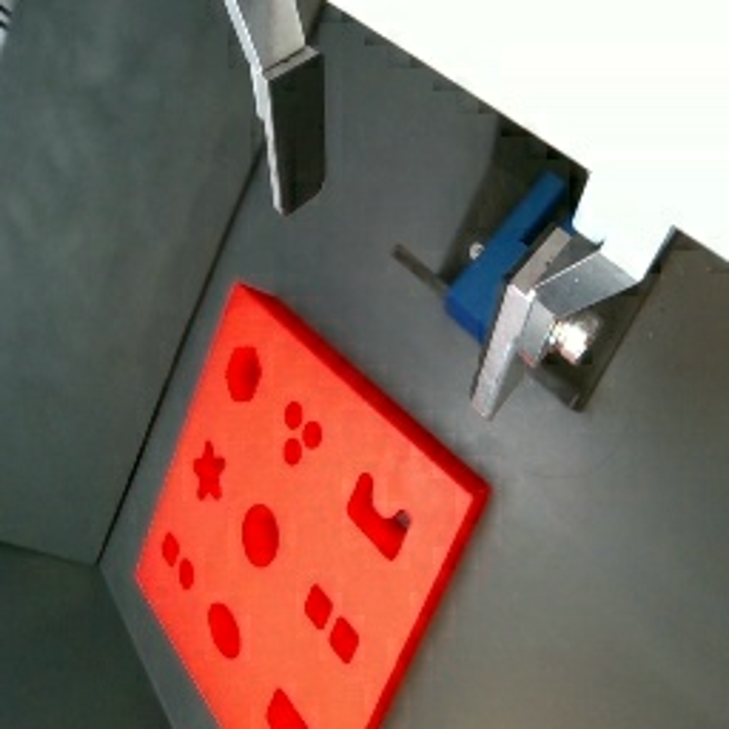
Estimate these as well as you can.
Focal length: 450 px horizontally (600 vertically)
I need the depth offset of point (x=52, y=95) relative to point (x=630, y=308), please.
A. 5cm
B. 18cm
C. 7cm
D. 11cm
D
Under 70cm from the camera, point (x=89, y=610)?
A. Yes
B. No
A
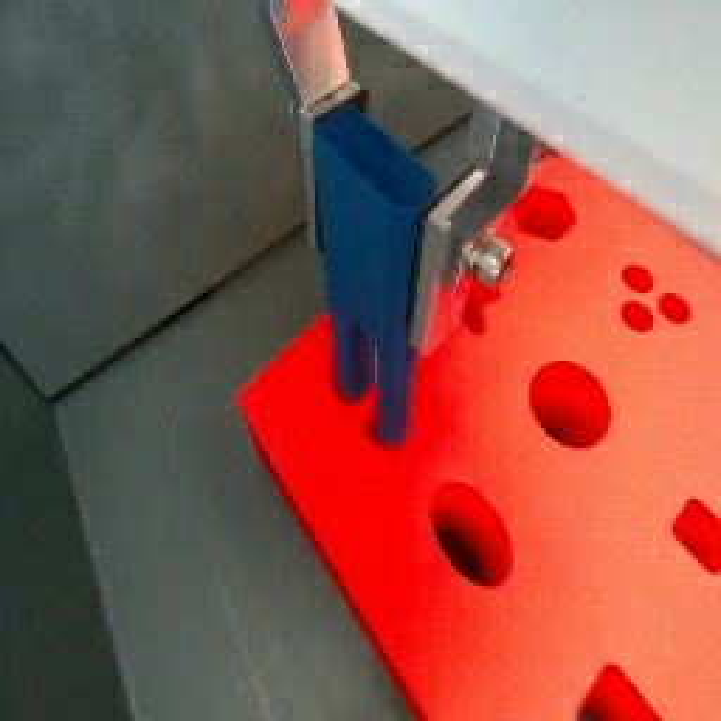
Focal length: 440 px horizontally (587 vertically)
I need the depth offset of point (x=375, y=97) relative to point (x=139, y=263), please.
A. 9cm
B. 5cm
B
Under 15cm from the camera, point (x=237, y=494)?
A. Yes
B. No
B
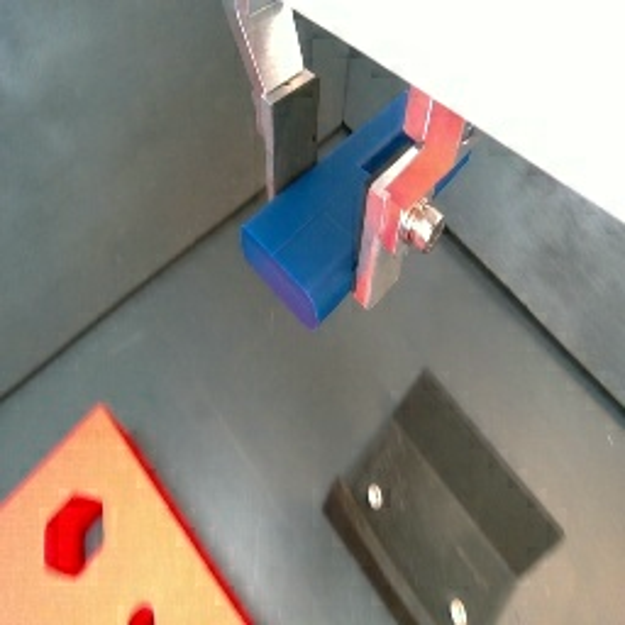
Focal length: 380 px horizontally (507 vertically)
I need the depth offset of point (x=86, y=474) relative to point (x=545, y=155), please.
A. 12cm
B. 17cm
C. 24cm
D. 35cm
B
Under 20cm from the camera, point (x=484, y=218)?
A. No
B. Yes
A
